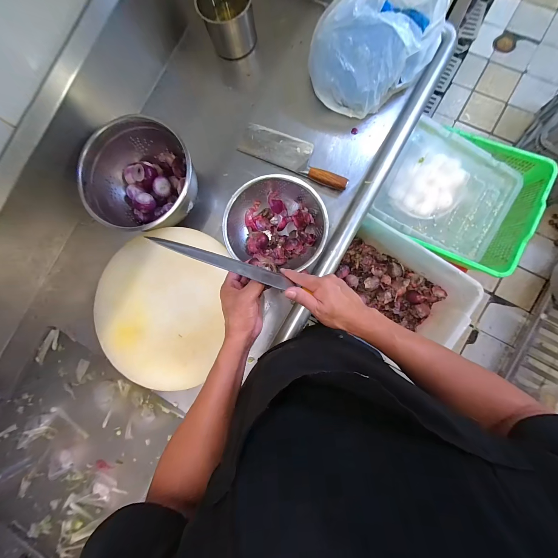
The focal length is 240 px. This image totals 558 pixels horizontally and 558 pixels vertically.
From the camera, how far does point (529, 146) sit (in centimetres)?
120.9

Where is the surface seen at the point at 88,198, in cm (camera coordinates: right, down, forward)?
(-42.5, -17.9, 53.3)

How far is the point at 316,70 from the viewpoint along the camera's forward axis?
0.56 meters

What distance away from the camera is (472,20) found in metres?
1.45

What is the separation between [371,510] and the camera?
19.7 cm

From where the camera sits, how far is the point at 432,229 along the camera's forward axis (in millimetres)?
753

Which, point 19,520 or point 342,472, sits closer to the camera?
point 342,472

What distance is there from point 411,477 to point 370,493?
0.04m

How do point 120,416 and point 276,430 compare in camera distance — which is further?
point 120,416

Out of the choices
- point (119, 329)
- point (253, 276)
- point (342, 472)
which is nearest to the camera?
point (342, 472)

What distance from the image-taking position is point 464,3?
71.8cm

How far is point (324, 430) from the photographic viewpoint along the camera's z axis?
0.23 meters

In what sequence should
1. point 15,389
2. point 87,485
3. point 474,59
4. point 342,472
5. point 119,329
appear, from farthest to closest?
point 474,59
point 15,389
point 87,485
point 119,329
point 342,472

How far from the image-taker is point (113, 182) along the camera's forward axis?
0.61 m

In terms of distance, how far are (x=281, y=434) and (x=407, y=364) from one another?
211mm

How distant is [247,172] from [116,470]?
87.1cm

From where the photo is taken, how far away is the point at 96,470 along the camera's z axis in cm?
63.3

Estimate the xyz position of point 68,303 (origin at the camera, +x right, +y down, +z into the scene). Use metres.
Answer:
(-0.588, 0.069, 0.667)

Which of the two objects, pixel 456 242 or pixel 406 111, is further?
pixel 456 242

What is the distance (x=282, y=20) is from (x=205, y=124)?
346 mm

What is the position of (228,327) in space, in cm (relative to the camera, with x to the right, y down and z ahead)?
(-7.9, 7.6, 37.3)

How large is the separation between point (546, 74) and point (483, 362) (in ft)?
5.77

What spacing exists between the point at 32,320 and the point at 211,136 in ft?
2.50
